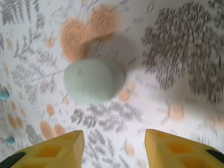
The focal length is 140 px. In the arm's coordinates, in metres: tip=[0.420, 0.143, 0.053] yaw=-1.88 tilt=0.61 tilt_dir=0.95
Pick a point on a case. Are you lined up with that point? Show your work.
Case: at (93, 80)
Where the gripper would land if lowered vertically: (139, 111)
Error right in the image ≈ -0.033 m
Error up in the image ≈ 0.032 m
Image right, in the arm's axes = (cos(yaw), sin(yaw)) = (cos(-1.88), sin(-1.88)) = (-0.304, -0.953)
Image up, in the arm's axes = (-sin(yaw), cos(yaw)) = (0.953, -0.304)
Move = error right · image right + error up · image up = -0.033 · (-0.304, -0.953) + 0.032 · (0.953, -0.304) = (0.041, 0.022) m
Target = tip + move = (0.420, 0.143) + (0.041, 0.022) = (0.461, 0.165) m
Length of the move = √(0.041² + 0.022²) = 0.047 m
Lined up (within 0.02 m)? 0.047 ≥ 0.02, so no
